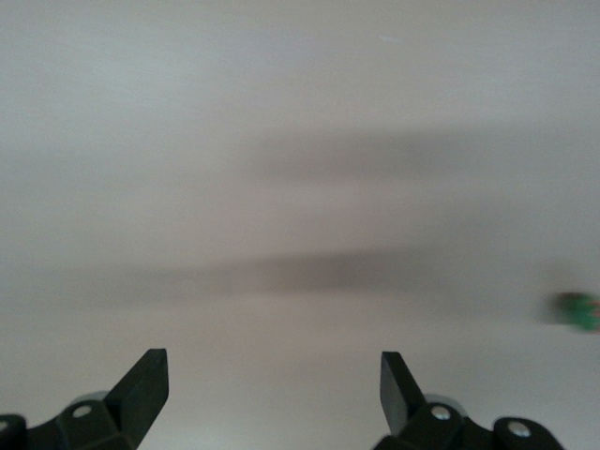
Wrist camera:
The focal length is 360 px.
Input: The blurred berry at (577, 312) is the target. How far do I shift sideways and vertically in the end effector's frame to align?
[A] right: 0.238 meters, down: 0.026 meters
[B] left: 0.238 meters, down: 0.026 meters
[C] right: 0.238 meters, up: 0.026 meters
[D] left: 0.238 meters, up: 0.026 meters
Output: A
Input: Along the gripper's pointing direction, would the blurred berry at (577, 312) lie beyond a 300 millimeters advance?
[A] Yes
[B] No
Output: B
